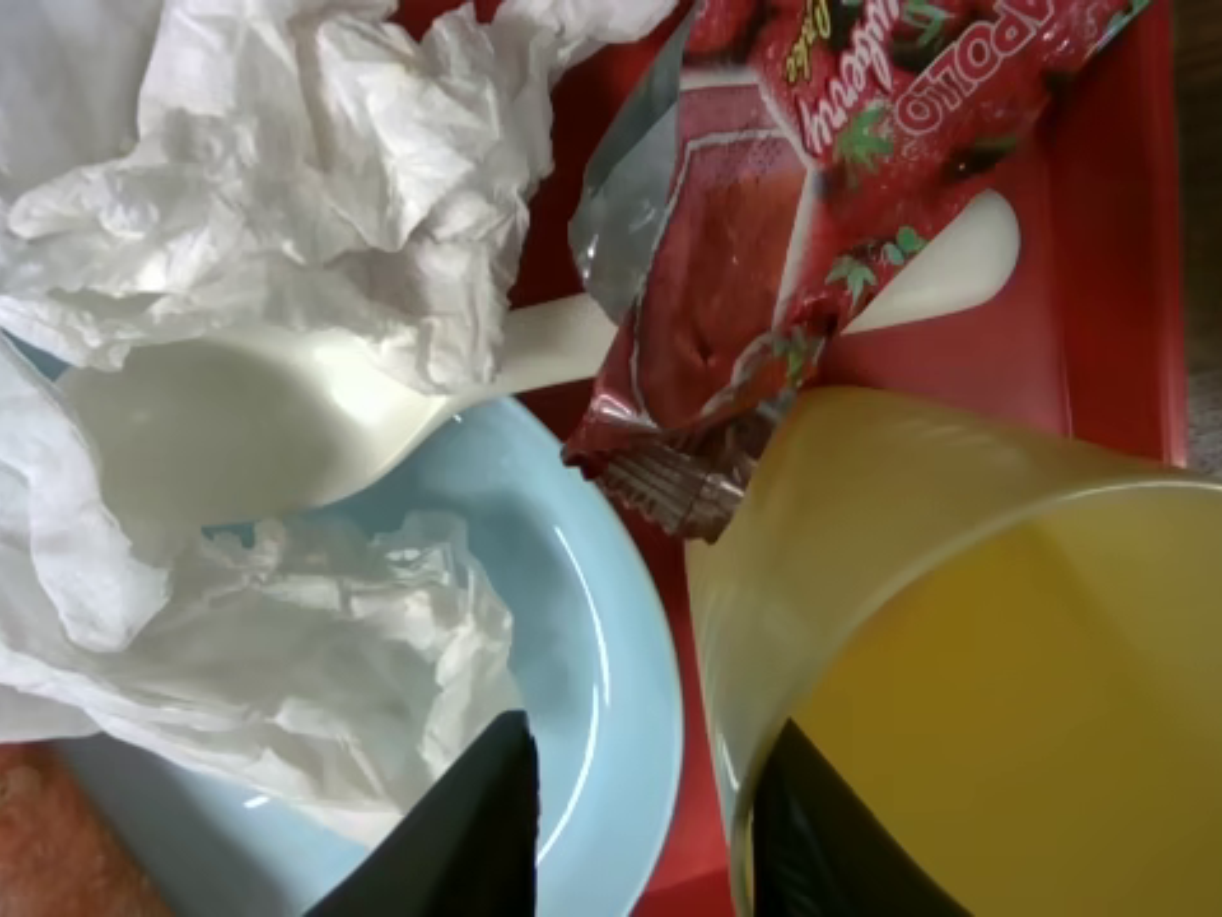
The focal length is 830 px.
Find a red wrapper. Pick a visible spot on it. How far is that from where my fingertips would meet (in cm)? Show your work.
Where the fingertips would meet: pixel (642, 753), depth ≈ 9.5 cm
Red wrapper: pixel (861, 103), depth ≈ 13.6 cm
Forward = object depth − fingertip depth = 13.6 − 9.5 = 4.1 cm
Right of the fingertips ≈ 3.6 cm
Down from the fingertips ≈ -9.3 cm
Total distance = √(forward² + right² + down²) = √(4.1² + 3.6² + (-9.3)²) = 10.8 cm
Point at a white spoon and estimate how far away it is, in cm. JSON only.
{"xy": [250, 421], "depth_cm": 10.8}
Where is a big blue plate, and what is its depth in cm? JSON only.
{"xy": [238, 857], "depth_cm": 17.3}
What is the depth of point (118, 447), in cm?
10.0
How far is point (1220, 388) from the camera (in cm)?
17.8
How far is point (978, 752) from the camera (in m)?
0.127
